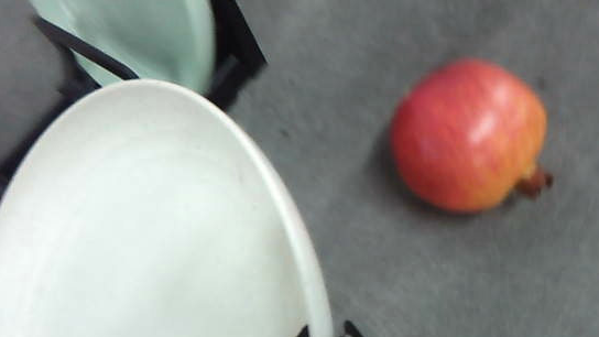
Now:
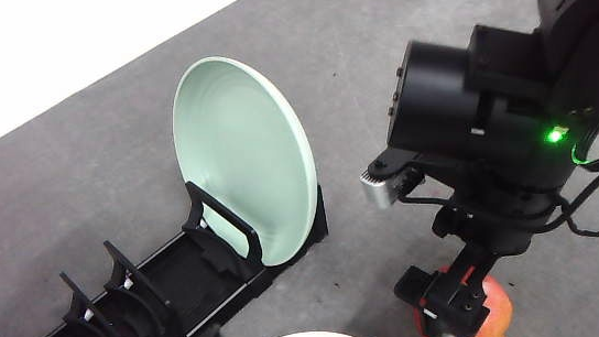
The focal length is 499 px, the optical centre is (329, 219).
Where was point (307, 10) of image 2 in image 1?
out of view
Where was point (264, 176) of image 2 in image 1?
out of view
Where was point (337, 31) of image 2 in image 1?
out of view
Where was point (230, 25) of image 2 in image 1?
out of view
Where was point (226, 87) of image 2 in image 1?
out of view
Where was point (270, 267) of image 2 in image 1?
hidden
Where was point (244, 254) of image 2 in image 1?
hidden
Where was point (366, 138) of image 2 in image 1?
out of view
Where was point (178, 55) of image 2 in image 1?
out of view
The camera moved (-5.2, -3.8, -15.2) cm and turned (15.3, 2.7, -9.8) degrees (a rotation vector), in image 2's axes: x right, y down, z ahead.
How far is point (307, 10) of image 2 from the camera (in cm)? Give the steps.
Same point in image 1: out of view, so can't triangulate
Estimated depth ~ 83.6 cm
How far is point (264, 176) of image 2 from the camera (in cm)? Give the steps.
Same point in image 1: out of view, so can't triangulate
Estimated depth ~ 48.8 cm
